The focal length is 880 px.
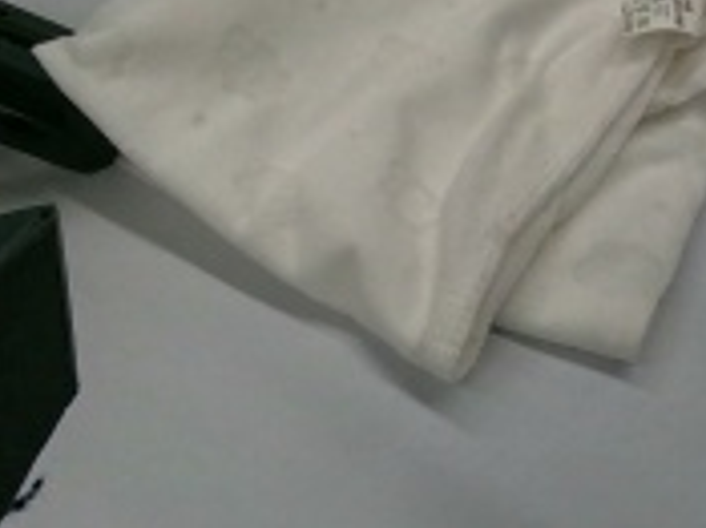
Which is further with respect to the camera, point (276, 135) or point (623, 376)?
point (276, 135)

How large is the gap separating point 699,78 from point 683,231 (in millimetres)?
40

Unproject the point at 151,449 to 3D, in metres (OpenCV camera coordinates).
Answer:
(-0.038, 0.034, 0.168)

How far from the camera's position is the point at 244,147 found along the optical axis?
0.19 meters

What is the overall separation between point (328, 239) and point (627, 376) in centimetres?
6.4

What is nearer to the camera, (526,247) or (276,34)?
(526,247)

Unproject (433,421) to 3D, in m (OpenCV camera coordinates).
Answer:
(0.015, 0.029, 0.166)

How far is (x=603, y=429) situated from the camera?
0.531 ft

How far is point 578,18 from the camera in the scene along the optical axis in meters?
0.21

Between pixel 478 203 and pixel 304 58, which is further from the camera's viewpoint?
pixel 304 58

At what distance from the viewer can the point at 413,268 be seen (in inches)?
6.73

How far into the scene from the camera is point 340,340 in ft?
0.59

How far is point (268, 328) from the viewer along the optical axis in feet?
0.60

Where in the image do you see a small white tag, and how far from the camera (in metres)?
(655, 10), 0.199 metres

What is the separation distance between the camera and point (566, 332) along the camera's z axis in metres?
0.17

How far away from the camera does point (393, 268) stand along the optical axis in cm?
17.1

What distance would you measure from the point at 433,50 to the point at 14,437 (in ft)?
0.46
